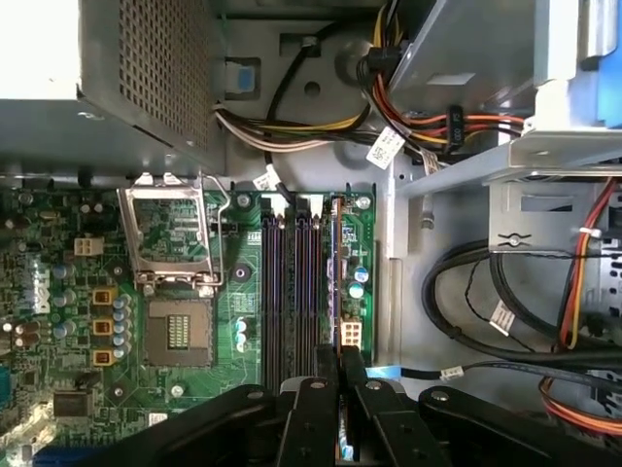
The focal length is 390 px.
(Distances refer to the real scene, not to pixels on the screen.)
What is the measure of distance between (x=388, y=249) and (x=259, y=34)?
0.16 m

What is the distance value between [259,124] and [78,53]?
0.14 meters

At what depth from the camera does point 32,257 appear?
0.23 metres

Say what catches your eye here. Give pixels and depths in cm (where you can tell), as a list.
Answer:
- ram (335, 264)
- processor socket (176, 248): 23.3 cm

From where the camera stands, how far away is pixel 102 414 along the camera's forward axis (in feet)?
0.78

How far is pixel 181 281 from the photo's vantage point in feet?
0.76

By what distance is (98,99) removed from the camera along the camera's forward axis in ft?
0.31

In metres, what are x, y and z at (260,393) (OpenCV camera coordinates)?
(-0.014, 0.043, 0.107)

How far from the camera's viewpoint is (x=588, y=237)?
0.610 ft

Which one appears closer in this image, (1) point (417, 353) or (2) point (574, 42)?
(2) point (574, 42)

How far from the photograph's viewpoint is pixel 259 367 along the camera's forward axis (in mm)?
237

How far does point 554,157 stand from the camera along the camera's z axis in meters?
0.11

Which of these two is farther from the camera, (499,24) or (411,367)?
(411,367)

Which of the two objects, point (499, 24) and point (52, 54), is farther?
point (499, 24)

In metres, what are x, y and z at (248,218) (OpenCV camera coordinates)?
(-0.038, -0.012, 0.233)

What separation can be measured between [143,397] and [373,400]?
18.6cm

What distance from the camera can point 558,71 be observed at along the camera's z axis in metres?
0.08

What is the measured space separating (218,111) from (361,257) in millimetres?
118
